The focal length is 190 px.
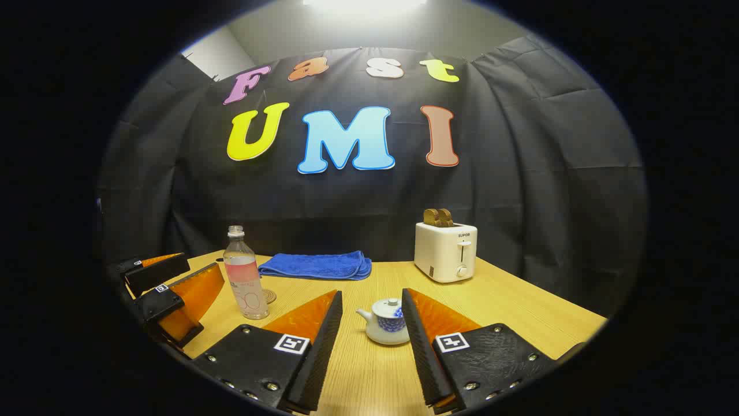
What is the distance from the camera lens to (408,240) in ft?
2.136

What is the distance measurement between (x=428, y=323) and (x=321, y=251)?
1.988ft

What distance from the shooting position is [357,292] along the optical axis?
413 mm

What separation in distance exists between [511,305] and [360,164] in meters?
0.659

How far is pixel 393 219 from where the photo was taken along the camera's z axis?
2.120 feet

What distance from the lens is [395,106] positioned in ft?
2.105

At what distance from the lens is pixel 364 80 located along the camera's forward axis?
2.079ft

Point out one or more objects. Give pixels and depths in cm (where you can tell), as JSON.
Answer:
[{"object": "worktop", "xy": [519, 306]}, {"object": "toaster", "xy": [445, 250], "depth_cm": 41.8}, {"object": "cloth", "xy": [317, 265], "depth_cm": 54.7}, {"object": "teapot", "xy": [388, 323], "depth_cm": 21.0}, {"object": "coaster", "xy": [269, 296], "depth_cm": 33.9}]

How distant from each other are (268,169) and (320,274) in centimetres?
48.4

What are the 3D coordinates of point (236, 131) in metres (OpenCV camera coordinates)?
(-0.607, -0.418, 0.587)

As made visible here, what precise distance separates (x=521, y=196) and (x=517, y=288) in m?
0.414

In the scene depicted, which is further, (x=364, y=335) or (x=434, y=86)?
(x=434, y=86)

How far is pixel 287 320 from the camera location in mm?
86

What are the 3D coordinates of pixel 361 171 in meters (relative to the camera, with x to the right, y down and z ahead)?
(-0.030, -0.164, 0.637)

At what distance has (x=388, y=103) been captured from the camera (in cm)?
64.0

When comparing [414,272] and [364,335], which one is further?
[414,272]

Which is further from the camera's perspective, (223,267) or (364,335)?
(223,267)

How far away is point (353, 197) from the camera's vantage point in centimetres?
63.8
